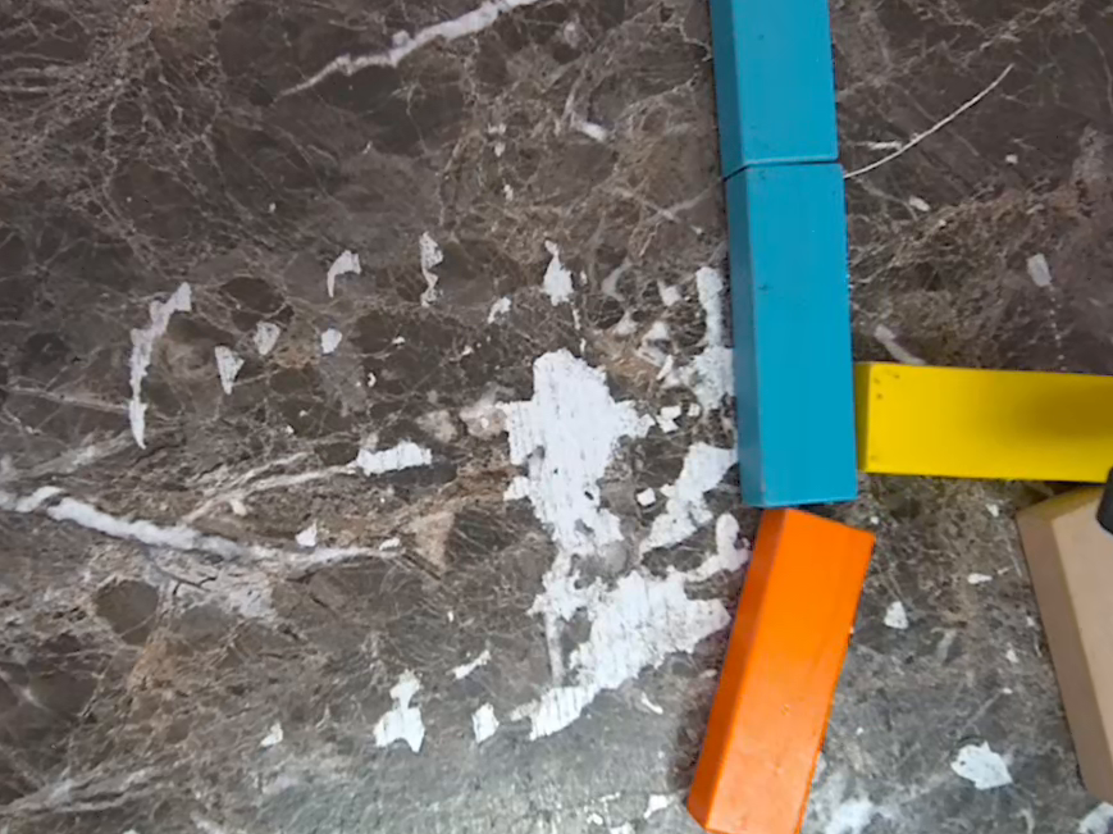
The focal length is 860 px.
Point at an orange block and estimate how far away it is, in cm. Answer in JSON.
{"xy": [793, 627], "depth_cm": 24.9}
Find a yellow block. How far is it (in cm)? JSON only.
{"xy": [989, 424], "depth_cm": 25.1}
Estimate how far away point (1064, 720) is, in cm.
27.8
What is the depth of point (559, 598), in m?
0.25
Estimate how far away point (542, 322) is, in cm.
25.0
